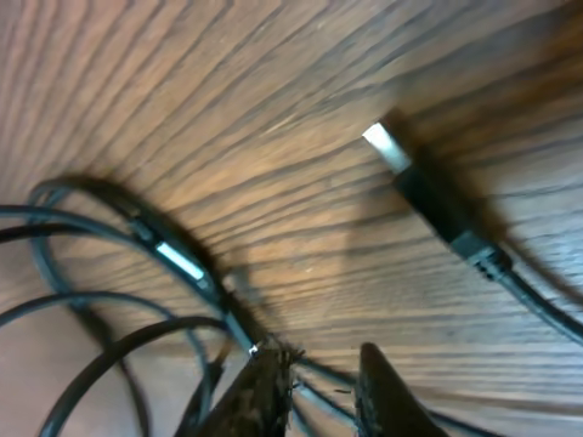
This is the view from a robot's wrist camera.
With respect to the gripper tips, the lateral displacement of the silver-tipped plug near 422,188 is 0.023 m to the right.
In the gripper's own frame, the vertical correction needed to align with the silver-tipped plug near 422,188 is 0.037 m up.
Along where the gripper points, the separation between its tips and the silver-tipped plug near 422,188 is 0.019 m.
